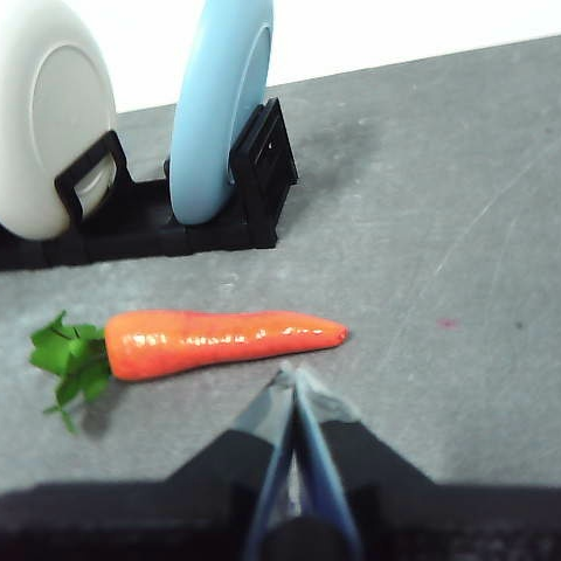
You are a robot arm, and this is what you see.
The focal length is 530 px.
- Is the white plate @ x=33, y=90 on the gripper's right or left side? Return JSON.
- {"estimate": "left"}
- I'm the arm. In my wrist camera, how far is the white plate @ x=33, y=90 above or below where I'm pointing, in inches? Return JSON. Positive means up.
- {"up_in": 2.4}
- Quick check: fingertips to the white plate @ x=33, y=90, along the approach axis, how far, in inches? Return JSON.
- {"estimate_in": 11.3}
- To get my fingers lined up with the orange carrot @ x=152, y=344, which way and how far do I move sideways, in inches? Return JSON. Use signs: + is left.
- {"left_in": 3.2}
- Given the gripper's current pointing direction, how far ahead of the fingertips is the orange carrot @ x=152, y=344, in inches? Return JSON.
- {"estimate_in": 6.0}
